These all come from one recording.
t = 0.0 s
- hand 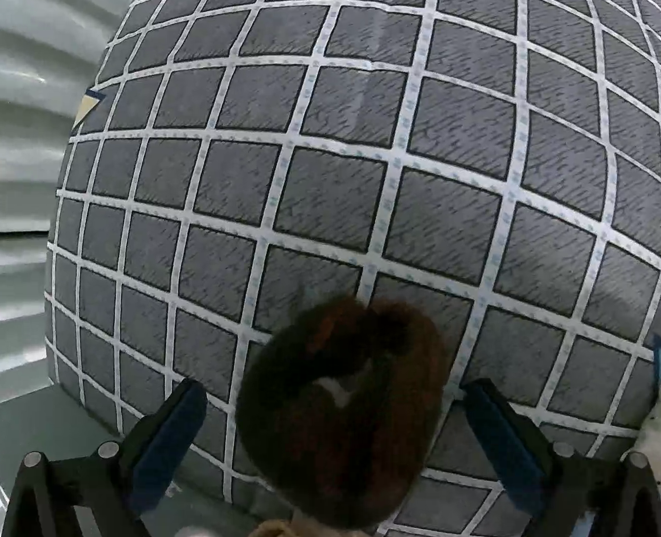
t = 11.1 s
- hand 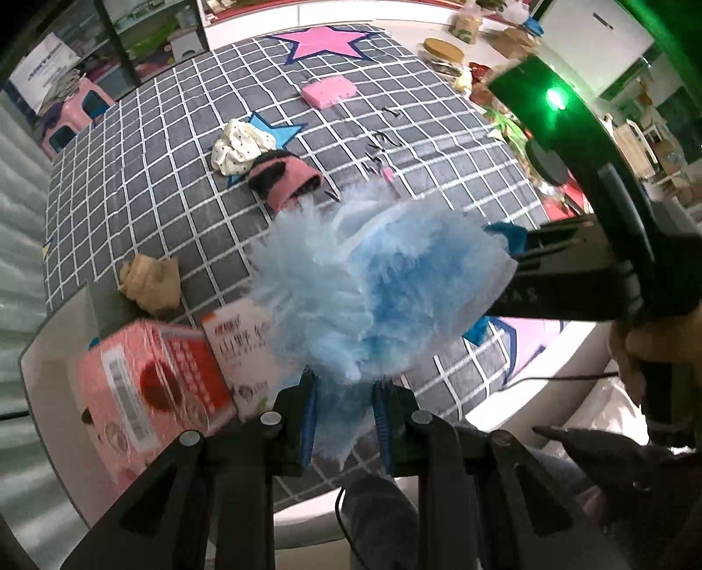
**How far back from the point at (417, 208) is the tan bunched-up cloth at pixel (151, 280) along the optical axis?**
Roughly 5.7 inches.

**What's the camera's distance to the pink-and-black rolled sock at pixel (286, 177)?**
That's 10.9 inches.

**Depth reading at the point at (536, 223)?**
Its depth is about 14.4 inches.

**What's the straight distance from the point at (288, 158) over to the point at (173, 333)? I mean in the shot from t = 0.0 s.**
roughly 4.3 inches

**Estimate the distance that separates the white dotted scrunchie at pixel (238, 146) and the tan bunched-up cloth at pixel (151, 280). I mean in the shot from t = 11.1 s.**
Best guess: 7.4 inches.

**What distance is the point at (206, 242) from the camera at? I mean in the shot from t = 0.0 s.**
It's roughly 5.5 inches from the lens.

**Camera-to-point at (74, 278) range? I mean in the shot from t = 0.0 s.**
The point at (74, 278) sits about 7.0 inches away.

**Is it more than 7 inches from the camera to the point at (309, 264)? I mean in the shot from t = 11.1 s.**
no

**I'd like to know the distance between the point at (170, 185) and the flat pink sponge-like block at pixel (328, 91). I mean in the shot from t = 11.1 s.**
About 11.1 inches, straight-line.

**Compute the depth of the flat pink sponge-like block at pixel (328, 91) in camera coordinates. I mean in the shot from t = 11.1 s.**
I'd say 13.1 inches.

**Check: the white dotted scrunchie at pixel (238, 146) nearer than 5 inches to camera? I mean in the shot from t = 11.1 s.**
no

